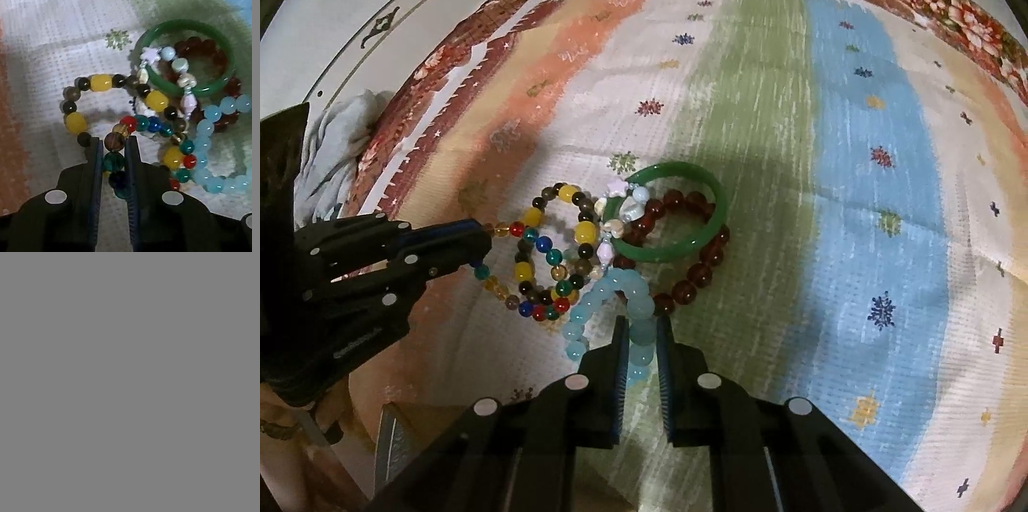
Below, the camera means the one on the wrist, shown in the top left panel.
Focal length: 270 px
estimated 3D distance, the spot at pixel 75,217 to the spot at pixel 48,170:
9.0cm.
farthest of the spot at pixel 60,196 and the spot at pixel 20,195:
The spot at pixel 20,195.
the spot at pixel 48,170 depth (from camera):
16.3cm.
